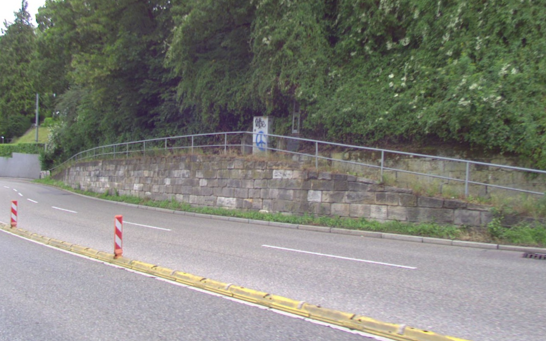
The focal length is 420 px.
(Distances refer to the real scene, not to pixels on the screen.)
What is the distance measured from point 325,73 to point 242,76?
3.49 metres

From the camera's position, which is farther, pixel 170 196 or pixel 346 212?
pixel 170 196

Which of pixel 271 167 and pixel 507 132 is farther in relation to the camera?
pixel 271 167

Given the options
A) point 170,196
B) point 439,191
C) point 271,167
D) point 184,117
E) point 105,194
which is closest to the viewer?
point 439,191

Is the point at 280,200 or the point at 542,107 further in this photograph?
the point at 280,200

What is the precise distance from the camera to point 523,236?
9167 millimetres

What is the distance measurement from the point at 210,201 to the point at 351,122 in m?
5.54

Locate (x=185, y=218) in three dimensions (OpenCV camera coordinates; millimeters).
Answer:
(-2952, 1592, 13945)

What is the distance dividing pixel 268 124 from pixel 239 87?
6.07ft

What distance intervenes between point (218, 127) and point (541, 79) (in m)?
10.9

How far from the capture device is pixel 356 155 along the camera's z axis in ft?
43.3

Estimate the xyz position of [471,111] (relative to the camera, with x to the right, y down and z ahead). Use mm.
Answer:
(4662, -1369, 10694)

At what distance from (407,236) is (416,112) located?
365 cm

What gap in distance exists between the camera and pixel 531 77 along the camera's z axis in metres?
11.1

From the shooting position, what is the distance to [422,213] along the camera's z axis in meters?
10.4

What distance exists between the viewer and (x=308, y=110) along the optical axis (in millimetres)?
14229

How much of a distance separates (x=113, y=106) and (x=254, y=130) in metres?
13.2

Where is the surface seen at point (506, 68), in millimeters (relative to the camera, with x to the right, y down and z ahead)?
(5681, -2459, 11163)

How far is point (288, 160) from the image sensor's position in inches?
519

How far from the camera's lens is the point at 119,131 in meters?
25.8

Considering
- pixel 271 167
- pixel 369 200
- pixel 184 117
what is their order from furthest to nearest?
pixel 184 117 → pixel 271 167 → pixel 369 200

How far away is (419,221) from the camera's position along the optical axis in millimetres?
10482

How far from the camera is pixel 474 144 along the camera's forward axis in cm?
1135
